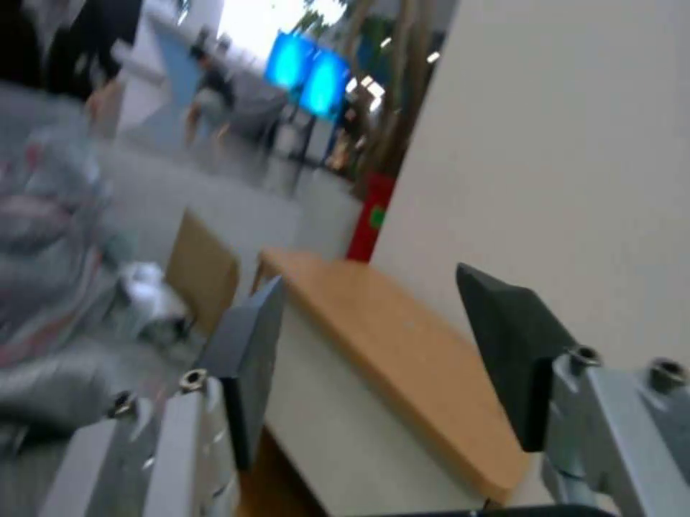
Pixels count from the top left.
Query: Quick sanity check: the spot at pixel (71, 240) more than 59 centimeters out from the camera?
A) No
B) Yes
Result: B
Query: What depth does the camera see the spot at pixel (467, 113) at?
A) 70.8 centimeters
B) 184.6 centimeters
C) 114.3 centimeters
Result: A
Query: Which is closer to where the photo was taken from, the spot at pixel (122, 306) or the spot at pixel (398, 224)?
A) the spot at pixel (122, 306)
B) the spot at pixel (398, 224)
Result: B
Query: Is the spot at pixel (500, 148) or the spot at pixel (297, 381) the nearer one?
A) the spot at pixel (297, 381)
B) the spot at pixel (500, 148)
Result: A
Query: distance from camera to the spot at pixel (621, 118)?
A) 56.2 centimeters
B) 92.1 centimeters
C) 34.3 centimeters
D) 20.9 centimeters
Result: A
